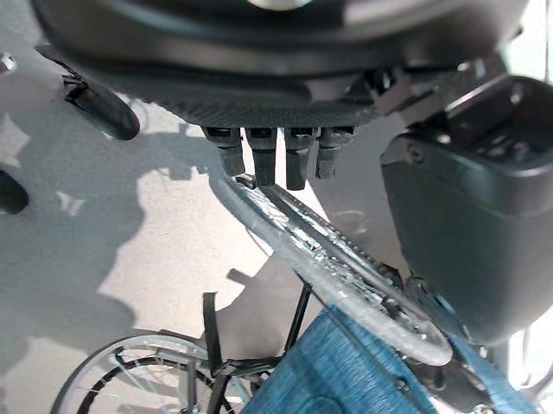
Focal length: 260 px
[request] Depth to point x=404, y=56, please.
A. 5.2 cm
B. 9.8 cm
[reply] A. 5.2 cm
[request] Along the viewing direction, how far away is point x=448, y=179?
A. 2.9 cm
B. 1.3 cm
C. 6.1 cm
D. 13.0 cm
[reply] C. 6.1 cm
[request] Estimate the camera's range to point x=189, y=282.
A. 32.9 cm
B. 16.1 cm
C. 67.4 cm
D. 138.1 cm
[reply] C. 67.4 cm
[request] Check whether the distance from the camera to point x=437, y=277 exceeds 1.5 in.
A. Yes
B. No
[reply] A. Yes
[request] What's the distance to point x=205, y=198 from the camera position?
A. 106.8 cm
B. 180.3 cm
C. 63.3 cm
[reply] C. 63.3 cm
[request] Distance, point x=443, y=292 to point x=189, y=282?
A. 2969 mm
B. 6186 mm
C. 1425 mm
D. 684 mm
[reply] D. 684 mm
